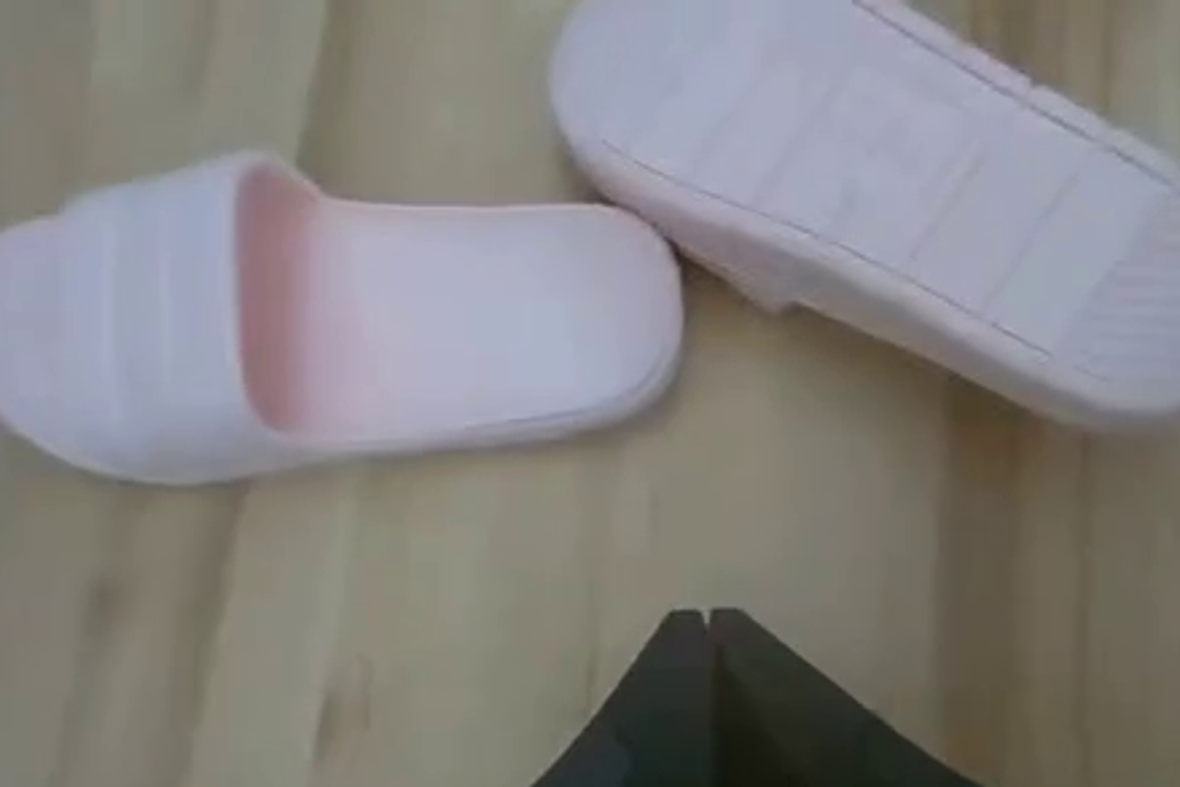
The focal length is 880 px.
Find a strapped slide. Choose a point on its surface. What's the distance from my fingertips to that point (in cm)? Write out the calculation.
Where the fingertips would meet: at (713, 640), depth ≈ 10.9 cm
Strapped slide: at (227, 326), depth ≈ 26.0 cm
Forward = object depth − fingertip depth = 26.0 − 10.9 = 15.1 cm
Right of the fingertips ≈ -13.0 cm
Down from the fingertips ≈ -6.8 cm
Total distance = √(forward² + right² + down²) = √(15.1² + (-13.0)² + (-6.8)²) = 21.1 cm
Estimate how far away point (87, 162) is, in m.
0.340
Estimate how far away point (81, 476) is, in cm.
31.7
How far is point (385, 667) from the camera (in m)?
0.299
